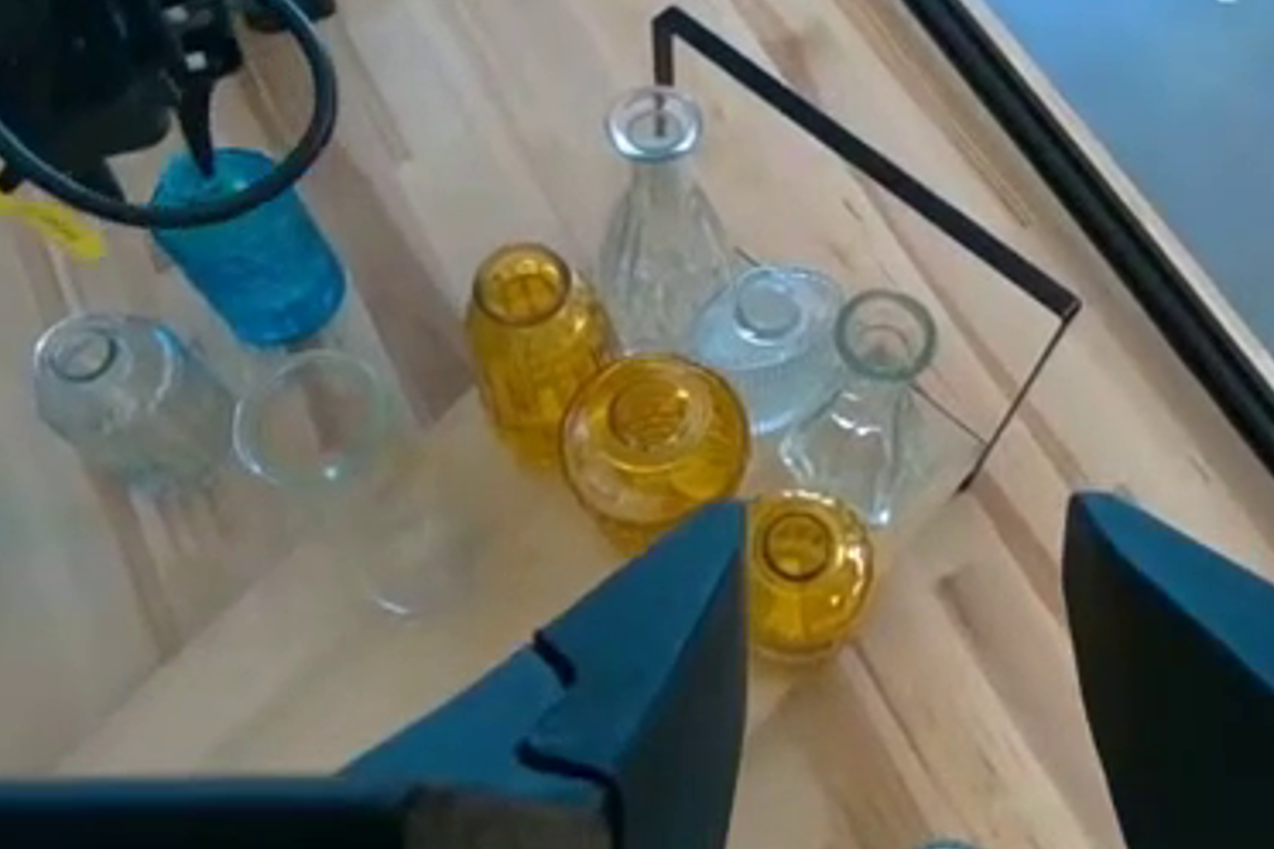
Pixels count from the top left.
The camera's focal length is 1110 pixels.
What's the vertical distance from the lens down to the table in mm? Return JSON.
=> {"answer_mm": 521}
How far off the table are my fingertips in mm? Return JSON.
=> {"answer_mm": 416}
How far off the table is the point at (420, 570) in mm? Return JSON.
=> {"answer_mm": 44}
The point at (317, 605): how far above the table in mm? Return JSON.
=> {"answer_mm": 44}
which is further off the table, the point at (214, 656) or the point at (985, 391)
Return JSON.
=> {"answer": "point at (214, 656)"}
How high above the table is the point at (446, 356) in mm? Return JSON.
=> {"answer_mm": 0}
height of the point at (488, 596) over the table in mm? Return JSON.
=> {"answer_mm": 44}
